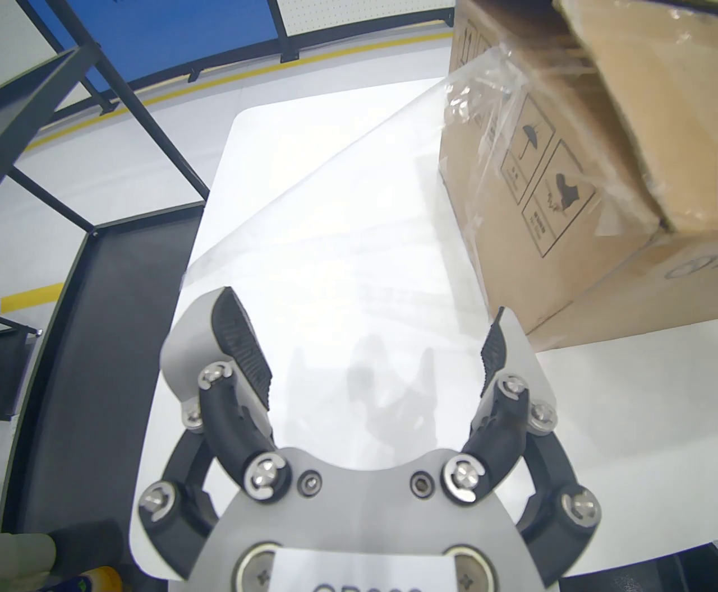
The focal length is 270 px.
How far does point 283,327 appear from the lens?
26.4cm

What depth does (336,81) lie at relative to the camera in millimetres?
1601

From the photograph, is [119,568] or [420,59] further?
[420,59]

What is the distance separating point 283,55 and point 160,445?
256.6 centimetres

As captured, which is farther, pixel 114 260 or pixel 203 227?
pixel 114 260

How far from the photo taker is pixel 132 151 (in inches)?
60.73

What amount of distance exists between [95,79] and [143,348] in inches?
105.75

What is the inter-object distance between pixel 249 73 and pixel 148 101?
0.83 meters

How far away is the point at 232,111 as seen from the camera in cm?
162.8

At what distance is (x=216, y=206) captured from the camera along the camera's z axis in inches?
13.87

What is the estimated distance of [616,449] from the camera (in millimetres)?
179

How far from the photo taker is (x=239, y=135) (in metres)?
0.42

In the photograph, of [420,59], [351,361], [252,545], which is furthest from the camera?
[420,59]

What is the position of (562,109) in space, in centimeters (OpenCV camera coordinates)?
(8.6, -8.2, 11.0)

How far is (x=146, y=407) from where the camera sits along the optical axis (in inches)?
17.73

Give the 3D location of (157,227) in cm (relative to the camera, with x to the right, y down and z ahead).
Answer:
(-53.8, -17.9, 67.1)

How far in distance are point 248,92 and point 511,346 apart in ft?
7.46

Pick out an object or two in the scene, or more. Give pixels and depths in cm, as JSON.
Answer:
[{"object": "handling symbols", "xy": [538, 185], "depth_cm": 13.6}]
